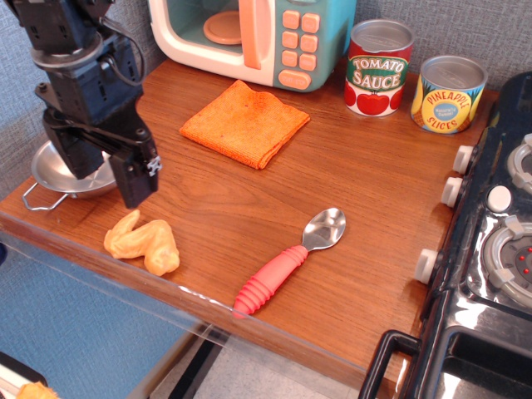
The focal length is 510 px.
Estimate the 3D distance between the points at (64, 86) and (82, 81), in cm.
1.4
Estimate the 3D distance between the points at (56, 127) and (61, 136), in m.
0.007
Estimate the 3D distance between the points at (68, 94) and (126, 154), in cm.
4.8
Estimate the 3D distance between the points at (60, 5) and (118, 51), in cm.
4.8
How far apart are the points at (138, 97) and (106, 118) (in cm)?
2.8
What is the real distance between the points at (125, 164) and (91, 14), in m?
0.086
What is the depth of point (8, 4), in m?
0.267
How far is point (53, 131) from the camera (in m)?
0.338
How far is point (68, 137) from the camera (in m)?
0.347
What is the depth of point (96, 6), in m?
0.276
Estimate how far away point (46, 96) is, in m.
0.332
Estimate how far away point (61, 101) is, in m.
0.310
